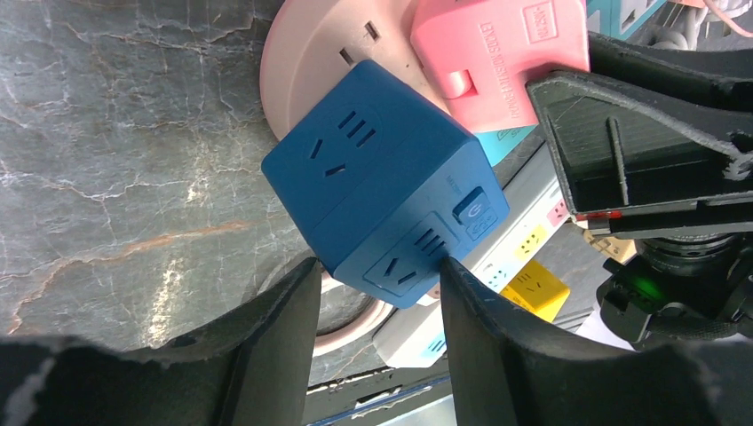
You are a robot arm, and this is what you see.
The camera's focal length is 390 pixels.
Which image half, left or right, should the arm drop a lid in so it shares a side with the pink plug at (490, 43)?
Right.
If the photo were read like a map with north at the top, which of the blue cube plug at (377, 169) or the pink plug at (490, 43) would be further south?
The blue cube plug.
Once the image is turned upside down by a half-turn rotation, is the pink plug at (490, 43) on the left or right of the blue cube plug at (377, 169)?
Left.
